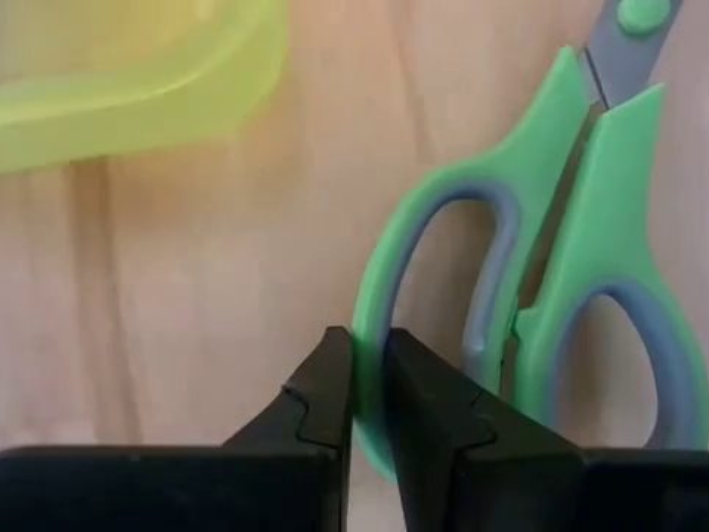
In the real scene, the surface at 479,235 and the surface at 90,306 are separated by ninety-five millimetres, point to point.
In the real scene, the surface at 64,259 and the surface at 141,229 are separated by nineteen millimetres, point to point.
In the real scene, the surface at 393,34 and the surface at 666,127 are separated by seventy-four millimetres, point to point.
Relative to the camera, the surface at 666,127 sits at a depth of one hundred twenty-six millimetres.
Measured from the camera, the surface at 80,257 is one hundred eleven millimetres away.
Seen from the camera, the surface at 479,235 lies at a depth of one hundred nineteen millimetres.
